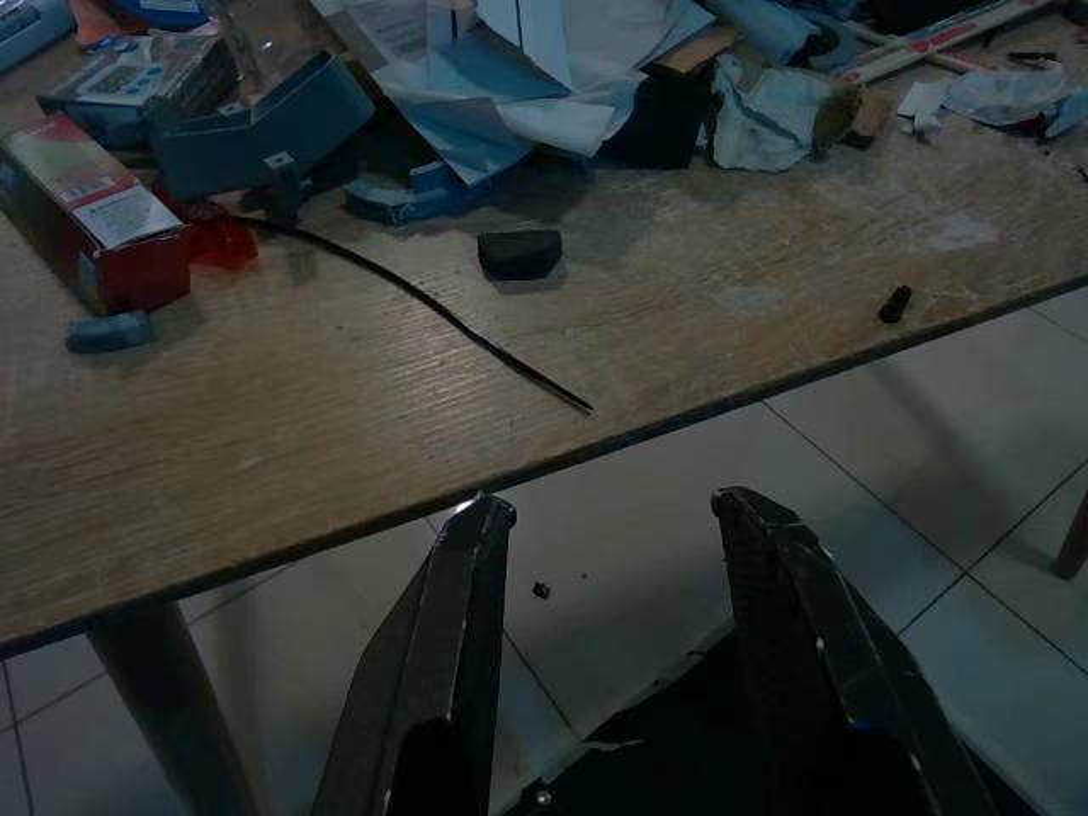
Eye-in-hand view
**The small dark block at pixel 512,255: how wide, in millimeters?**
Around 20 mm, I'd say.

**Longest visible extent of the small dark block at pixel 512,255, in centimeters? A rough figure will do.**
Approximately 3 cm.

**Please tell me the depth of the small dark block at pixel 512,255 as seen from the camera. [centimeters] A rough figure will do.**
About 28 cm from the camera.

